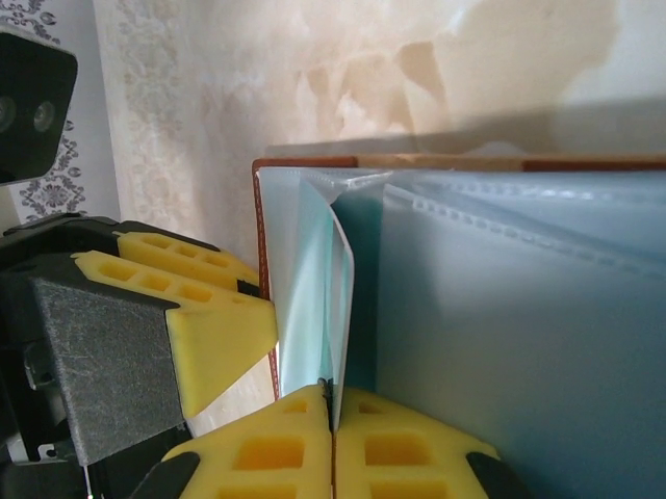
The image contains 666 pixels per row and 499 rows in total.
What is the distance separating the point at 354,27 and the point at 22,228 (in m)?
0.134

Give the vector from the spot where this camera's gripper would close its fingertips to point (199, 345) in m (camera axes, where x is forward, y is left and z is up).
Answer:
(0.021, 0.038, 0.010)

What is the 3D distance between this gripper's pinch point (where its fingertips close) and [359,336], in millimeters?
18

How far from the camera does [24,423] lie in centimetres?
12.1

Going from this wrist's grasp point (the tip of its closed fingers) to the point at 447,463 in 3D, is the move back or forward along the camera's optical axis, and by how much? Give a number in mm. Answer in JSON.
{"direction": "back", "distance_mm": 33}

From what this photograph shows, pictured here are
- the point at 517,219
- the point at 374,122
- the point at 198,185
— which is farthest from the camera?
the point at 198,185

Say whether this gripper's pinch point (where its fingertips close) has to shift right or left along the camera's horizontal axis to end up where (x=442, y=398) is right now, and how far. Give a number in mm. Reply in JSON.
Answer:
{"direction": "right", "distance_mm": 21}

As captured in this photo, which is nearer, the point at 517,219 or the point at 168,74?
the point at 517,219

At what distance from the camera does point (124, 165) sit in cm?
42.4

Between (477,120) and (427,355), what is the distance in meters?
0.046

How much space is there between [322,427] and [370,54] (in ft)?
0.253

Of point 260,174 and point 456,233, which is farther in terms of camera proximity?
point 260,174

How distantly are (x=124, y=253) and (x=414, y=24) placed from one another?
0.395ft

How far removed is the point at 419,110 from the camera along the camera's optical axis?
81 millimetres

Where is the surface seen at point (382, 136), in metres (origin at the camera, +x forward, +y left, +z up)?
(0.091, -0.011, 0.026)

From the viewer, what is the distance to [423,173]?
78 millimetres

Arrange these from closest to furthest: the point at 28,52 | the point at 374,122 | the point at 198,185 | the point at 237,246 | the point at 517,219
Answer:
1. the point at 517,219
2. the point at 374,122
3. the point at 28,52
4. the point at 237,246
5. the point at 198,185

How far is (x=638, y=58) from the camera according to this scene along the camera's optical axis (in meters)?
0.050

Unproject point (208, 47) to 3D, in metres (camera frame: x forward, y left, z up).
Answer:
(0.171, 0.052, 0.087)

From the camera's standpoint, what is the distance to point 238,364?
12.7cm

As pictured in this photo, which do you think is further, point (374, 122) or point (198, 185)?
point (198, 185)

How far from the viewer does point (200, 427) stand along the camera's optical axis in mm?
315

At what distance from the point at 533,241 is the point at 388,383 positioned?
0.048m

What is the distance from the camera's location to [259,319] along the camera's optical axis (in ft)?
0.425

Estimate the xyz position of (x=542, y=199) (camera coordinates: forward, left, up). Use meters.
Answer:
(0.061, -0.031, 0.008)

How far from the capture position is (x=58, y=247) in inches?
5.52

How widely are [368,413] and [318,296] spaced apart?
0.136 ft
